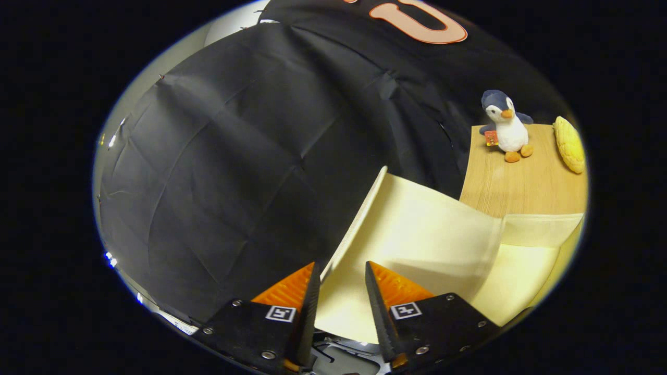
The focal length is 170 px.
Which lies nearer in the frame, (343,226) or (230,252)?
(230,252)

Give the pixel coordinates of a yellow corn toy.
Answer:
[569,144]

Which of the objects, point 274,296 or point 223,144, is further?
point 223,144

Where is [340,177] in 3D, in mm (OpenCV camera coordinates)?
(2, -66, 596)

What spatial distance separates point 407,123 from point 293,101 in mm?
487

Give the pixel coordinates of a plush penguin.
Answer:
(506, 127)

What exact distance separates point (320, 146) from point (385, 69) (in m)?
0.492

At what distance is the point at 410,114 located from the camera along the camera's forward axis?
63.5cm

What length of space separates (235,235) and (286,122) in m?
0.449

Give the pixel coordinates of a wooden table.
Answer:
[521, 190]

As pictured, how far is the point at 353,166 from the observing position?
614 mm

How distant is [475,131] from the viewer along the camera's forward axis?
1.533 ft

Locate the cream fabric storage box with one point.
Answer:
(536, 232)

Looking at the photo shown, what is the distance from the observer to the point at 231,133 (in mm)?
422

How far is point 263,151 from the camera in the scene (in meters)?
0.478

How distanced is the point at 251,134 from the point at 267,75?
270 millimetres

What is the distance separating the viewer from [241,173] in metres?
0.454

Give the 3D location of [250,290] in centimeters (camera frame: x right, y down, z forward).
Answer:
(-33.2, 41.6, 47.9)

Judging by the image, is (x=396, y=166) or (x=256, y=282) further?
(x=396, y=166)

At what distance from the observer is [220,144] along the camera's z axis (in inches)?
16.22

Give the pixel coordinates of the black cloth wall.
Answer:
[234,155]

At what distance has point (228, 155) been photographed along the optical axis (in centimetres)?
42.9
